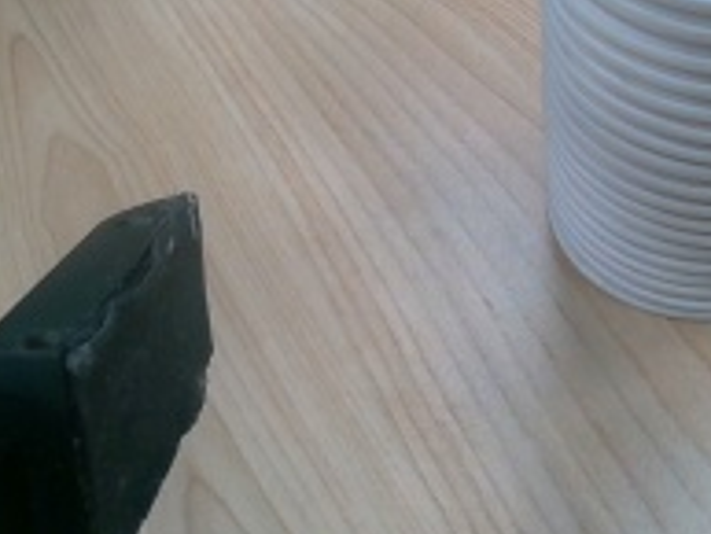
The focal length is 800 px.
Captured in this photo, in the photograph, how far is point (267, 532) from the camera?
0.181 m

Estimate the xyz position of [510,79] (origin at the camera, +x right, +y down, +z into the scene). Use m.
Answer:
(0.046, -0.056, 0.232)

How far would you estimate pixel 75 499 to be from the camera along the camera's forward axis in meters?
0.071

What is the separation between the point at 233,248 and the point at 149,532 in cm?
7.4

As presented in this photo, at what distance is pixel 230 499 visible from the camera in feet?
0.611

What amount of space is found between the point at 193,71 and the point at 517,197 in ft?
0.389

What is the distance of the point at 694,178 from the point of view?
140 mm

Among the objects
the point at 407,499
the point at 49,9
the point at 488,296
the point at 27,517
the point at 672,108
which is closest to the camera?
the point at 27,517

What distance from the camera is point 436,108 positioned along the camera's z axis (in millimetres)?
233

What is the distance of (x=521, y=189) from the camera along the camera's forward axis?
8.34 inches

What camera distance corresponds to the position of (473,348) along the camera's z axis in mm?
192

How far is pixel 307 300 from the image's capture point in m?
0.208

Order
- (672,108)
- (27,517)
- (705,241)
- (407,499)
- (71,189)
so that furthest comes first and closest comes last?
(71,189)
(407,499)
(705,241)
(672,108)
(27,517)

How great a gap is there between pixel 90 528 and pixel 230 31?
22.3cm

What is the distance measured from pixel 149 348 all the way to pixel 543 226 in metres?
0.141

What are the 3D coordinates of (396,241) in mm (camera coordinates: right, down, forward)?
(11, -7, 212)

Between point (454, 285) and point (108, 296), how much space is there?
134 millimetres

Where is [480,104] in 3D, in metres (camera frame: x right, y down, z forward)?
(0.037, -0.048, 0.230)

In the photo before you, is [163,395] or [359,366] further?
[359,366]

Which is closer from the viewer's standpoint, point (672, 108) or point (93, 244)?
point (93, 244)

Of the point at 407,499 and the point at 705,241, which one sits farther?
the point at 407,499

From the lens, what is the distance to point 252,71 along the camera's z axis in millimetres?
257

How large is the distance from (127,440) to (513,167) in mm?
158
